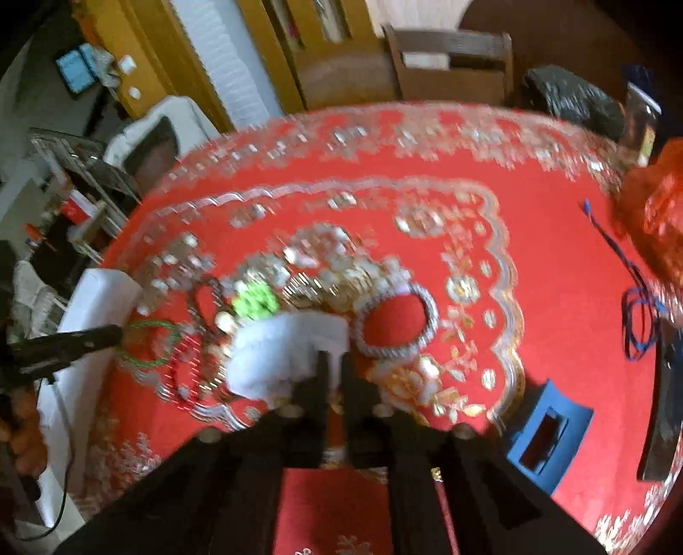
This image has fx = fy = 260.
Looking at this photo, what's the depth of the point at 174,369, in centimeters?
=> The point at 174,369 sits about 21.0 centimeters away.
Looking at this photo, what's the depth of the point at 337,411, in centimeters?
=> The point at 337,411 sits about 16.1 centimeters away.
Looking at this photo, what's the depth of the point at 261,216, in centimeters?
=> The point at 261,216 sits about 29.1 centimeters away.
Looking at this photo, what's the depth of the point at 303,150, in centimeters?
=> The point at 303,150 sits about 35.9 centimeters away.
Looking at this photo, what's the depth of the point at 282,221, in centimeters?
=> The point at 282,221 sits about 27.6 centimeters away.
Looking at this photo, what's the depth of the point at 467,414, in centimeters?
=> The point at 467,414 sits about 13.7 centimeters away.
